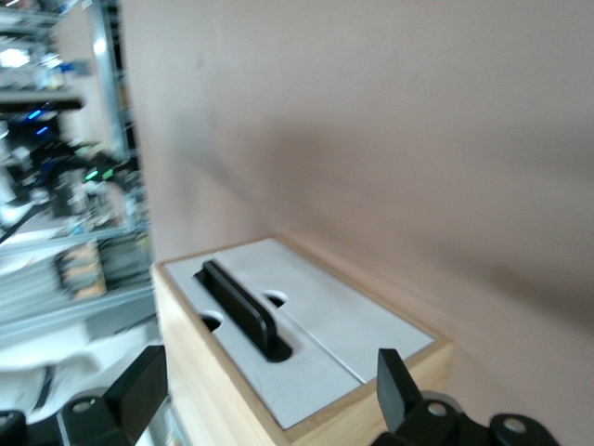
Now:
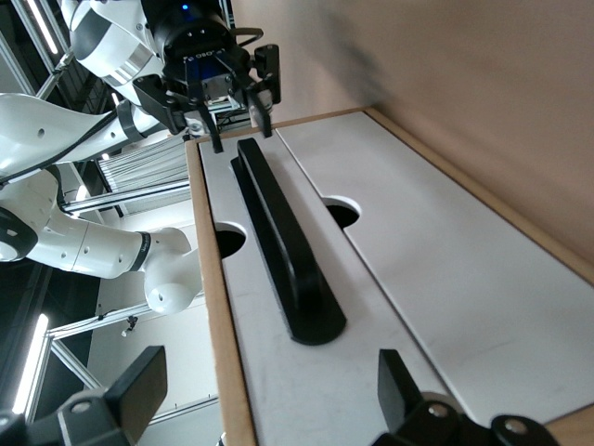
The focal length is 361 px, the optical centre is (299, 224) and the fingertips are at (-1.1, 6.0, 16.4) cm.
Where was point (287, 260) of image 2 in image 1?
[261, 320]
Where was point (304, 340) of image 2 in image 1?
[274, 361]
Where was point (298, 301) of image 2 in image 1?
[267, 343]
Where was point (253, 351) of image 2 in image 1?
[248, 370]
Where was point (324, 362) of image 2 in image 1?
[286, 368]
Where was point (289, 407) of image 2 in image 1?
[274, 388]
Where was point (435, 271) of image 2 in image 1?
[332, 322]
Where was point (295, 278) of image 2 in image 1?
[266, 329]
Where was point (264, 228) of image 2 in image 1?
[237, 308]
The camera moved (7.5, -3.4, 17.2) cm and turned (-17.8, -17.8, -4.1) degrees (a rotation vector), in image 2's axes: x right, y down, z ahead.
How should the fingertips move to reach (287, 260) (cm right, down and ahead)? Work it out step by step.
Match in image 1: (261, 320)
Lens distortion: small
Without the rotation = (261, 320) rotated by (17.8, 17.8, 4.1) degrees = (372, 207)
Parallax in x = 372 - 287 = 85 px
Pixels from centre = 372 - 299 = 73 px
Depth = (focal length * move right - pixels from centre * move ahead) / parallax = (361 * 7.5 - 73 * 17.2) / 85 = (2707.5 - 1255.6) / 85 = 1451.9 / 85 = 17.1 cm
Right of the camera = (x - centre x) * depth / focal length = (287 - 299) * 17.1 / 361 = -0.6 cm
Down from the camera = (y - centre y) * depth / focal length = (260 - 224) * 17.1 / 361 = 1.7 cm
Offset = (right, down, depth) - fingertips = (-0.6, 1.7, 17.1) - (-1.1, 6.0, 16.4) = (0.5, -4.3, 0.7) cm
If I closed now, would that point be between the fingertips? no
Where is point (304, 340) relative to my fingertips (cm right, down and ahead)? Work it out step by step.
Match in image 1: (274, 361)
Lens distortion: small
Without the rotation = (274, 361) rotated by (17.8, 17.8, 4.1) degrees = (381, 246)
Parallax in y = 246 - 340 = -94 px
Pixels from centre = 246 - 224 = 22 px
Depth = (focal length * move down - pixels from centre * move ahead) / parallax = (361 * (-3.4) - 22 * 17.2) / (-94) = (-1227.4 - 378.4) / (-94) = -1605.8 / (-94) = 17.1 cm
Right of the camera = (x - centre x) * depth / focal length = (304 - 299) * 17.1 / 361 = 0.2 cm
Down from the camera = (y - centre y) * depth / focal length = (340 - 224) * 17.1 / 361 = 5.5 cm
Offset = (right, down, depth) - fingertips = (0.2, 5.5, 17.1) - (-1.1, 6.0, 16.4) = (1.3, -0.5, 0.7) cm
If I closed now, would that point be between the fingertips? maybe
